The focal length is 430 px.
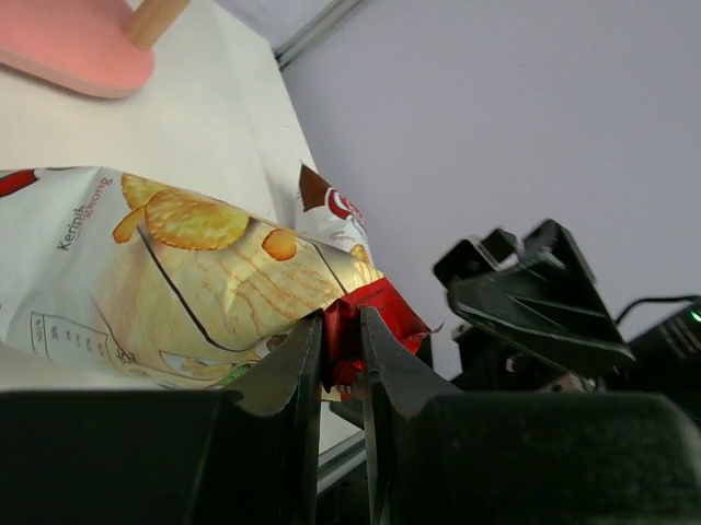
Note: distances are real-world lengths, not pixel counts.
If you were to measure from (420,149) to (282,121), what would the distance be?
237 millimetres

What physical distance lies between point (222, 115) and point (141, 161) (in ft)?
0.617

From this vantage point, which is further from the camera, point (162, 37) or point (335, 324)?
point (162, 37)

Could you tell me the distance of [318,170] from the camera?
0.821 metres

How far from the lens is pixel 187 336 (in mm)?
143

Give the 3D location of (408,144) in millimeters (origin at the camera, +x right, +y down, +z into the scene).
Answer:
(96, -210, 736)

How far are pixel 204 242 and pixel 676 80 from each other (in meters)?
0.670

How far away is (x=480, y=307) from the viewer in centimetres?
16.5

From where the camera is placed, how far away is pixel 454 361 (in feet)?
2.240

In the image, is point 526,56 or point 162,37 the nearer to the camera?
point 162,37

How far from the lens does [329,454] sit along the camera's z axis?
0.447 meters

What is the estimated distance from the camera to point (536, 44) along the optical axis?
64.1 centimetres

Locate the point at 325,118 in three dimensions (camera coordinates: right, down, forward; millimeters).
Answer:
(-51, -285, 820)

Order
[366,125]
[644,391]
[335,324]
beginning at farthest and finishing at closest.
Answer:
[366,125] → [644,391] → [335,324]

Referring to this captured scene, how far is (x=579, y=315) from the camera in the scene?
0.634ft

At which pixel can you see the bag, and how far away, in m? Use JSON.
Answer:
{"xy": [187, 275], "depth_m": 0.147}

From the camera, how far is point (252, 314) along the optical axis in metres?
0.139

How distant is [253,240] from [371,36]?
0.752 meters
